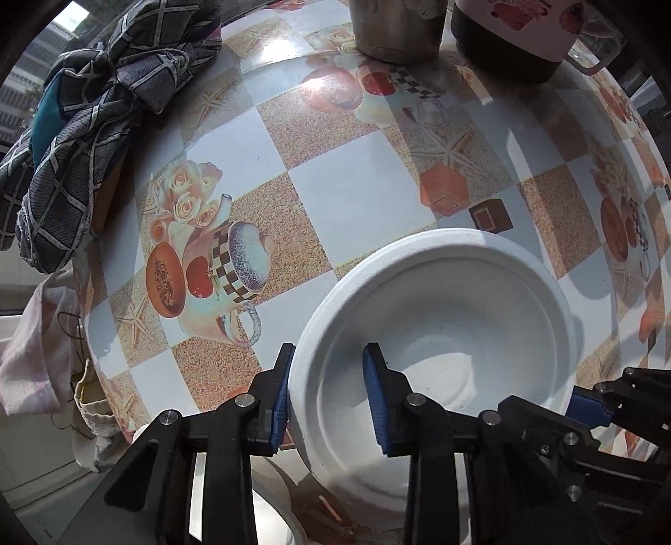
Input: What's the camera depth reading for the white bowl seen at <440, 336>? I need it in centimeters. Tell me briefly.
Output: Close to 12 cm.
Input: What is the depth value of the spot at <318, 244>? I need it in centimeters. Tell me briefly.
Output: 14 cm.
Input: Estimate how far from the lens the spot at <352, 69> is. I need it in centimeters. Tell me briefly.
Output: 14 cm.
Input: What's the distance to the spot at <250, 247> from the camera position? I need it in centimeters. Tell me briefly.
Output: Its depth is about 15 cm.
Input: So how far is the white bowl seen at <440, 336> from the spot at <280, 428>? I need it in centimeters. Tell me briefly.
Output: Estimated: 9 cm.
